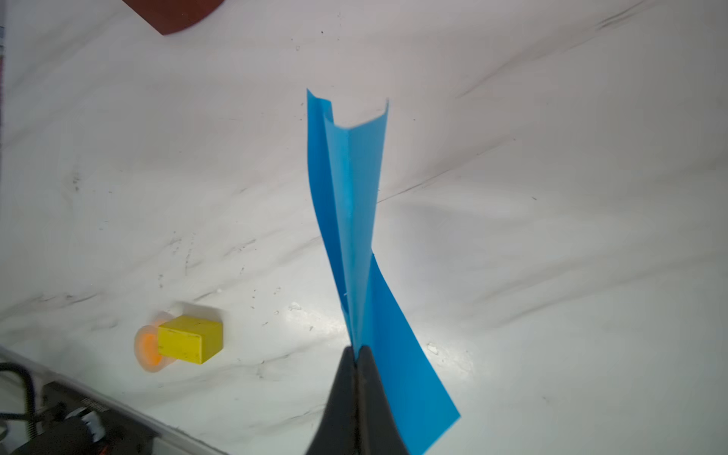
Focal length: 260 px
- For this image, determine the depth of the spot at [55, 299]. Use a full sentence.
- The spot at [55, 299] lies at roughly 36.2 centimeters from the camera.
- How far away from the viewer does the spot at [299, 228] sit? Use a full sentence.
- The depth of the spot at [299, 228] is 25.7 centimeters.
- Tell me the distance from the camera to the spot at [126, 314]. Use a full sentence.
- The depth of the spot at [126, 314] is 32.5 centimeters.
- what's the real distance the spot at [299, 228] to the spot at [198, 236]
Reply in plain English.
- Straight-line distance, the spot at [299, 228] to the spot at [198, 236]: 12.8 centimeters.
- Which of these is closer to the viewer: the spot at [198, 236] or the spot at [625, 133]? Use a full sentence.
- Of the spot at [198, 236] and the spot at [625, 133], the lower depth value goes to the spot at [625, 133].
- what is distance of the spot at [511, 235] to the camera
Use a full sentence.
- The estimated depth of the spot at [511, 235] from the camera is 20.8 centimeters.
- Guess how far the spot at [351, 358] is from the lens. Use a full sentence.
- From where the picture was taken, the spot at [351, 358] is about 8.4 centimeters away.
